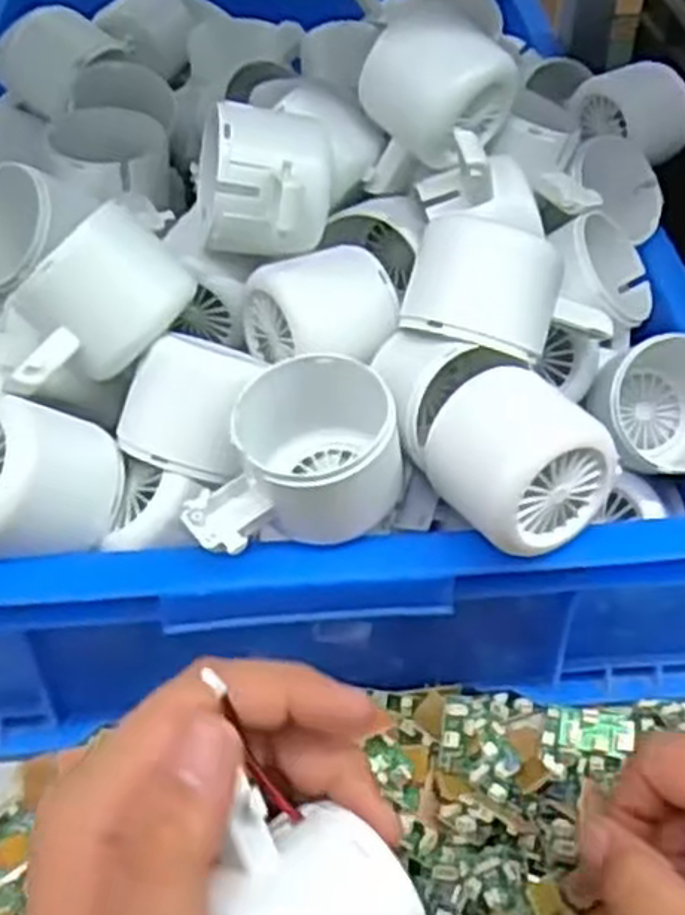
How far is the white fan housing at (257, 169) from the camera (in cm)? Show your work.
Edges: (266, 108), (266, 258)
Physical span: about 5.9 cm
Span in the image = 258 - 108 = 150 px
Focal length: about 1030 px
Distance from the camera = focal length * physical span / span in the image = 1030 * 5.9 / 150 = 40.5 cm
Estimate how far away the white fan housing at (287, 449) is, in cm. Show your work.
Edges: (189, 502), (399, 500)
Physical span: about 7.6 cm
Span in the image = sqrt((399 - 189)^2 + (502 - 500)^2) = 210 px
Distance from the camera = focal length * physical span / span in the image = 1030 * 7.6 / 210 = 37.3 cm
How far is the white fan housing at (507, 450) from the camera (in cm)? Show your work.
Edges: (450, 396), (590, 524)
Physical span: about 6.9 cm
Span in the image = sqrt((590 - 450)^2 + (524 - 396)^2) = 190 px
Distance from the camera = focal length * physical span / span in the image = 1030 * 6.9 / 190 = 37.4 cm
